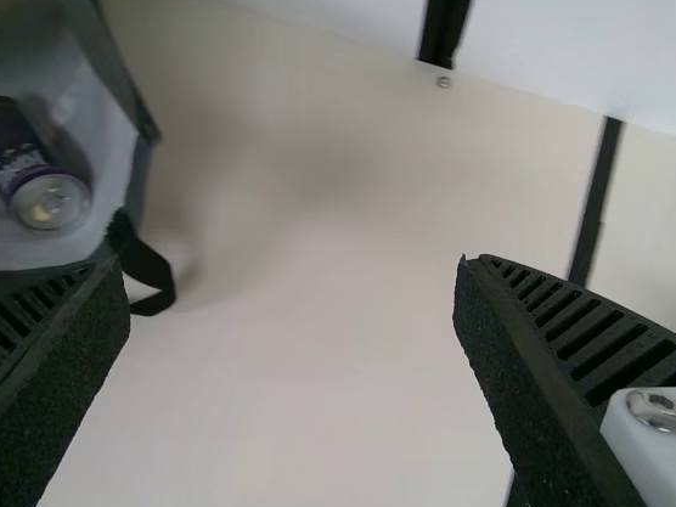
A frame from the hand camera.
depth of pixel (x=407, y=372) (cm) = 38.9
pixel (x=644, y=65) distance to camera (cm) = 40.4
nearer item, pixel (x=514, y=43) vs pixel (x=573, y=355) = pixel (x=573, y=355)
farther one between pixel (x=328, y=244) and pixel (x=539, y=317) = pixel (x=328, y=244)
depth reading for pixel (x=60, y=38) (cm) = 45.8
